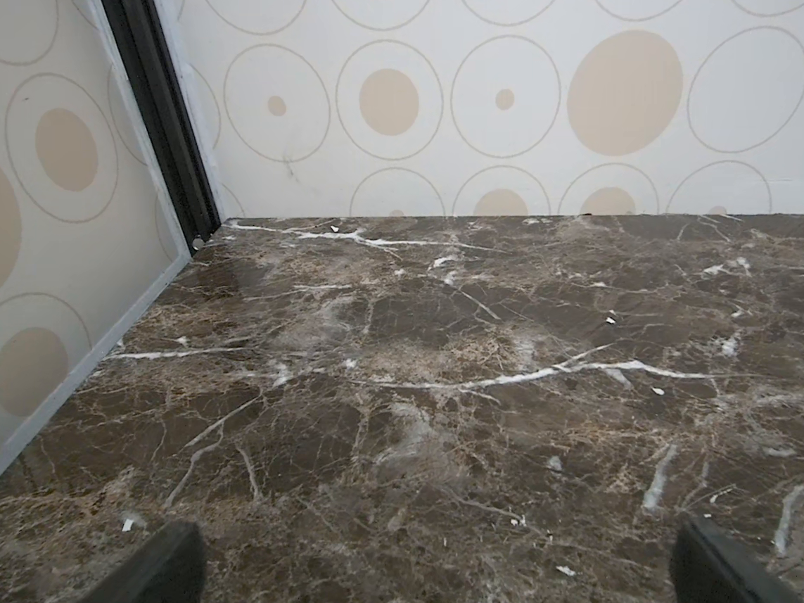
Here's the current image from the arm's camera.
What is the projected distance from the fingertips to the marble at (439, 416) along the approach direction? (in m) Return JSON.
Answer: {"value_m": 0.144}
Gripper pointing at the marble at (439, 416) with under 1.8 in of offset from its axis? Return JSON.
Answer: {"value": false}
